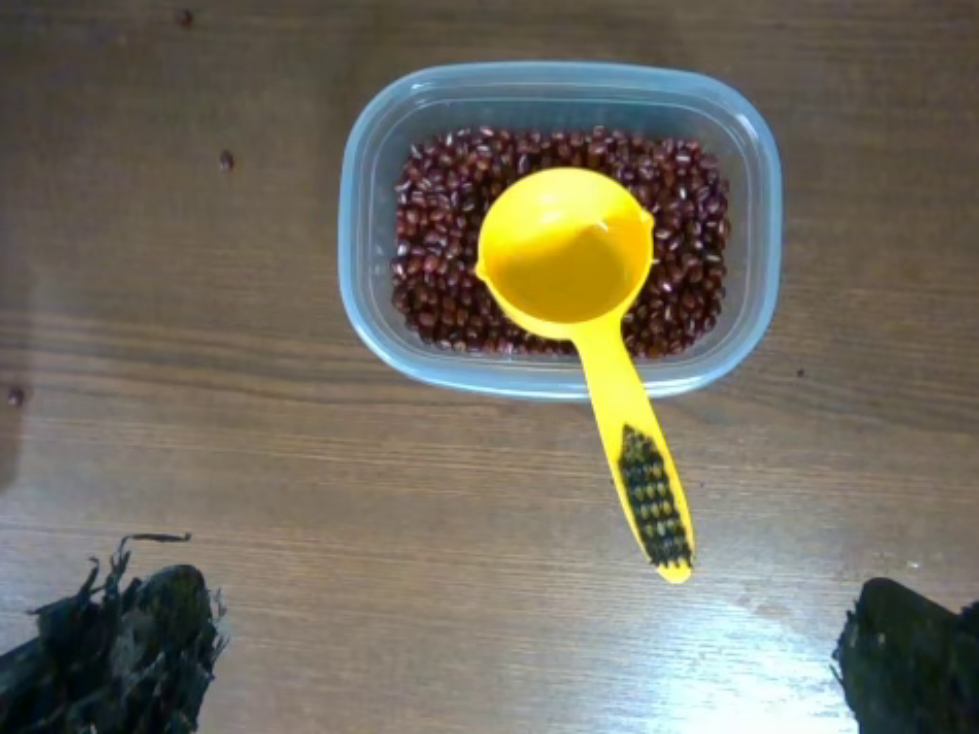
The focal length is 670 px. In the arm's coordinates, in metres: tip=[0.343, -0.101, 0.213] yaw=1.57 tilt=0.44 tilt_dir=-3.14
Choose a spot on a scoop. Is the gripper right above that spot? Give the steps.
Scoop: pixel (567, 250)
Spot straight below the gripper: (538, 441)
Error right in the image ≈ 0.011 m
Error up in the image ≈ 0.080 m
Image right, in the arm's axes = (cos(yaw), sin(yaw)) = (cos(1.57), sin(1.57)) = (0.001, 1.000)
Image up, in the arm's axes = (-sin(yaw), cos(yaw)) = (-1.000, 0.001)
Move = error right × image right + error up × image up = 0.011 × (0.001, 1.000) + 0.080 × (-1.000, 0.001) = (-0.080, 0.011) m
New position = tip + move = (0.343, -0.101) + (-0.080, 0.011) = (0.263, -0.090) m
Length of the move = √((-0.080)² + 0.011²) = 0.081 m
Lined up (within 0.02 m)? 0.081 ≥ 0.02, so no
